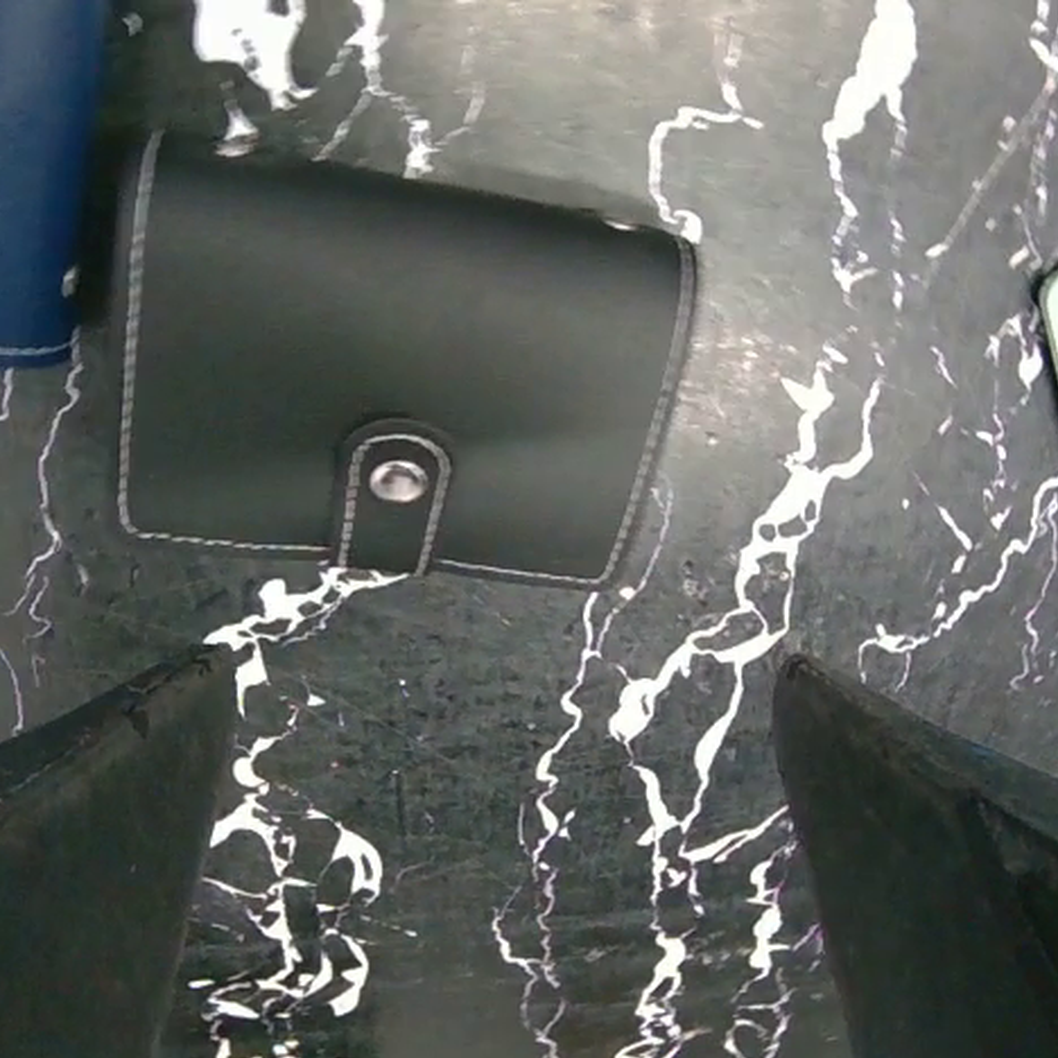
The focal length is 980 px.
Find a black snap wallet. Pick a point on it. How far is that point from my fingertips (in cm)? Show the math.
Where the fingertips would meet: at (500, 668), depth ≈ 14.9 cm
Black snap wallet: at (403, 340), depth ≈ 17.5 cm
Forward = object depth − fingertip depth = 17.5 − 14.9 = 2.6 cm
Right of the fingertips ≈ -1.8 cm
Down from the fingertips ≈ -5.6 cm
Total distance = √(forward² + right² + down²) = √(2.6² + (-1.8)² + (-5.6)²) = 6.4 cm
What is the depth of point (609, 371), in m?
0.186
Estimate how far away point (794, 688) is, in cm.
13.9
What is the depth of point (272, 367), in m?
0.173
